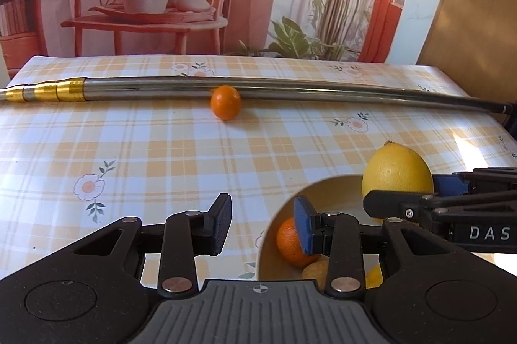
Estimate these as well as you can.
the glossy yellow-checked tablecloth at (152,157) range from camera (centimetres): 27
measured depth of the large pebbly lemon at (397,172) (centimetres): 18
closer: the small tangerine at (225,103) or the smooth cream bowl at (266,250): smooth cream bowl
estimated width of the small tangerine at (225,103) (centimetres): 4
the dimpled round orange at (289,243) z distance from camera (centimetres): 19
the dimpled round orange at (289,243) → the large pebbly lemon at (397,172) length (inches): 3
